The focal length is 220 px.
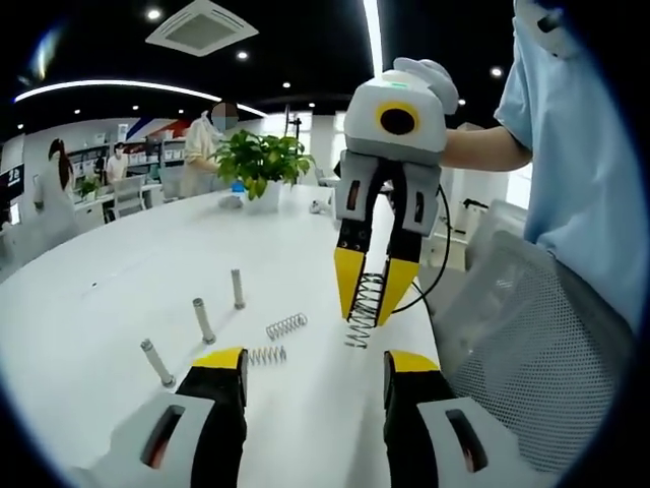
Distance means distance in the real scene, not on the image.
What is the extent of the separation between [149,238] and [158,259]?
18.6 centimetres

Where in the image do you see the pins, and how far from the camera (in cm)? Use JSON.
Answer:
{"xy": [204, 320], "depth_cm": 19.7}

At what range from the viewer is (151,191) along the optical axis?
2215mm

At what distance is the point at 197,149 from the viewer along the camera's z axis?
1.187 meters

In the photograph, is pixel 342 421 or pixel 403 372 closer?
pixel 403 372

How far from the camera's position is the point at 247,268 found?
0.385m

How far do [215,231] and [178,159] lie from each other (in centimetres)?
505.4

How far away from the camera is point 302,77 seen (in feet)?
10.844

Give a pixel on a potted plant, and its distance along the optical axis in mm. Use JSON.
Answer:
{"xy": [259, 157], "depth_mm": 675}

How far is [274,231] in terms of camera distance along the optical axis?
602 millimetres

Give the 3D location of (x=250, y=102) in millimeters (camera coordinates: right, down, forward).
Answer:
(-1752, -3825, 4282)

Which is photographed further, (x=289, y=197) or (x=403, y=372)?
(x=289, y=197)

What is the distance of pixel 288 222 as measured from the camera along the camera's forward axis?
701 mm

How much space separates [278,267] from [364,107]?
32.8 centimetres

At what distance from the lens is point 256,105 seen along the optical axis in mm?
4412

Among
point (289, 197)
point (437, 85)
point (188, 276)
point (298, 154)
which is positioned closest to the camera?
point (437, 85)

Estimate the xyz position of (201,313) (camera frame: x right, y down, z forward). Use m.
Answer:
(-0.122, 0.063, 0.193)

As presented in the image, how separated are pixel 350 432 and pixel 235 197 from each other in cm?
92.3

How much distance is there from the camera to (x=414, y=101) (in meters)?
0.096
